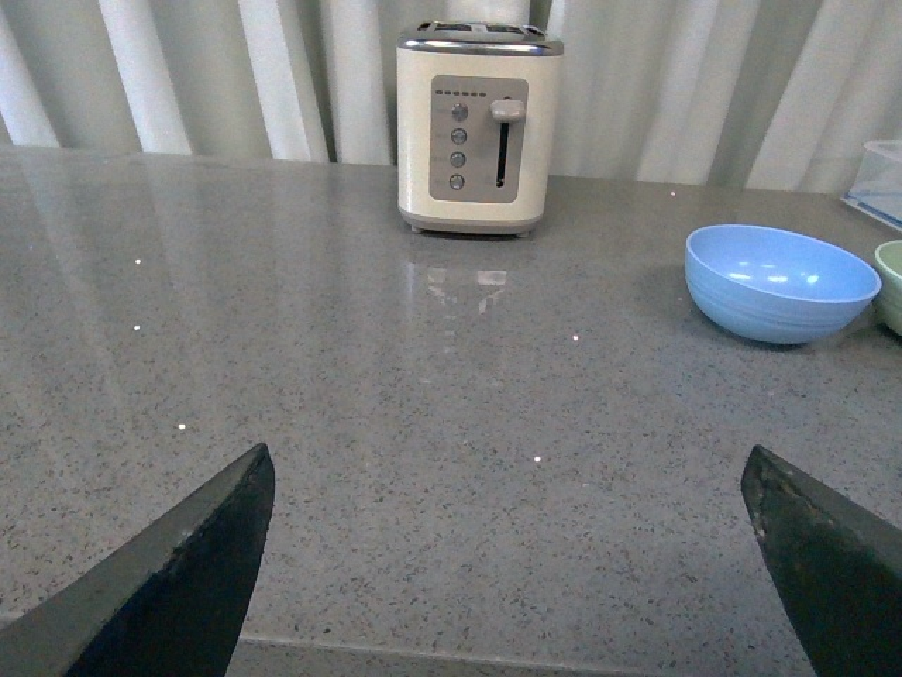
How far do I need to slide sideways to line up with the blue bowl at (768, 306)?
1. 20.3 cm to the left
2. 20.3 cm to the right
2. 20.3 cm to the right

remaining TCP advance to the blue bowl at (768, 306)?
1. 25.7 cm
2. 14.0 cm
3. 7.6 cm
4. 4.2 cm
1. 25.7 cm

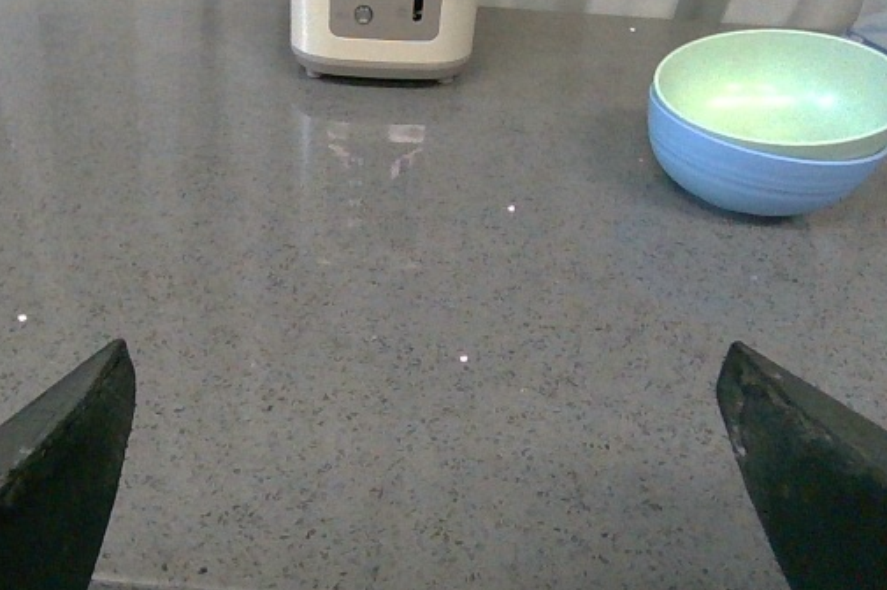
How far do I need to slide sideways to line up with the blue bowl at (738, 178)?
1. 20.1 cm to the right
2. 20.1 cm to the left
1. 20.1 cm to the right

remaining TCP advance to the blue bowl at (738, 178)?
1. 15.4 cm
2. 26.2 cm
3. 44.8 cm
2. 26.2 cm

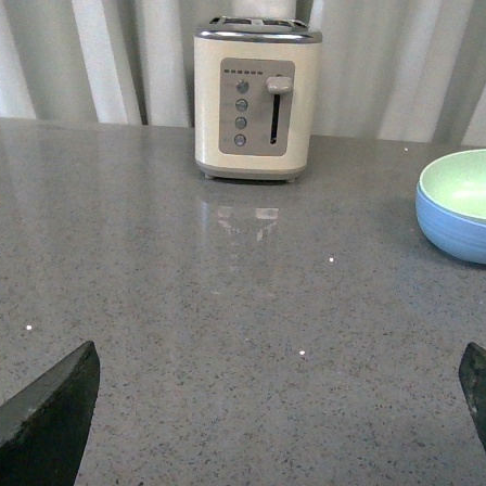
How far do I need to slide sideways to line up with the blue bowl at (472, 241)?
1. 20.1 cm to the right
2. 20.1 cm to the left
1. 20.1 cm to the right

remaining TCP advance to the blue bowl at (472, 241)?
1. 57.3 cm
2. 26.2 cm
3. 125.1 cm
2. 26.2 cm

